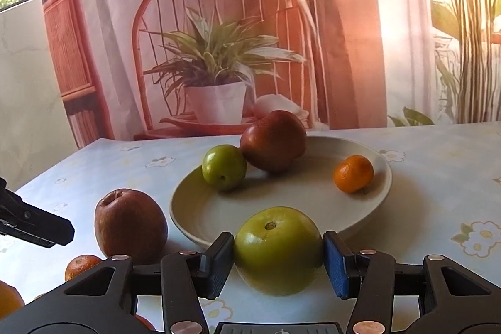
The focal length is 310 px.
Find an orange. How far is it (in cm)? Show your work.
Location: (353, 172)
Endpoints: (335, 184), (371, 163)
Apparent size = sqrt((371 - 335)^2 + (184 - 163)^2) = 42 px
Real size ≈ 3.6 cm
Depth = focal length * real size / apparent size = 310 * 3.6 / 42 = 26.6 cm
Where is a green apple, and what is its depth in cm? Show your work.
Location: (279, 243)
Endpoints: (234, 251), (322, 251)
Apparent size = 322 - 234 = 88 px
Real size ≈ 3.8 cm
Depth = focal length * real size / apparent size = 310 * 3.8 / 88 = 13.4 cm
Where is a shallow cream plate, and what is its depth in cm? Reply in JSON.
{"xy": [201, 211], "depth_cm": 27.8}
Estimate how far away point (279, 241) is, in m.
0.125
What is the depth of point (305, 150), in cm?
32.2
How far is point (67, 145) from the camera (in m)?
0.923
